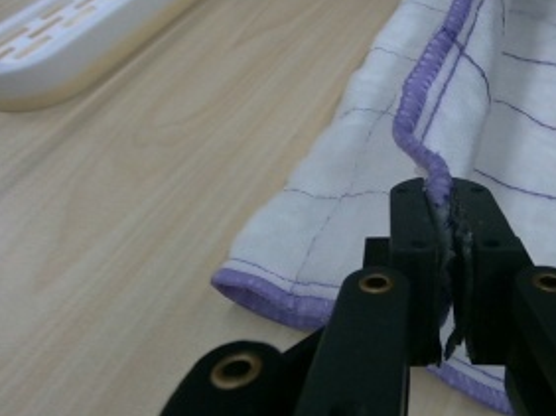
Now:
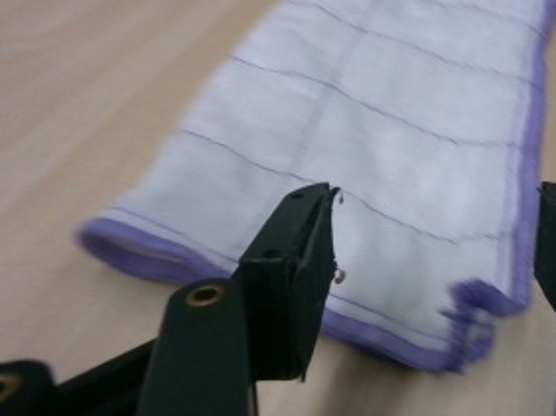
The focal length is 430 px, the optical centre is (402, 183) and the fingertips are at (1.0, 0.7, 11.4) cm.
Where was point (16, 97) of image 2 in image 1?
[178, 176]
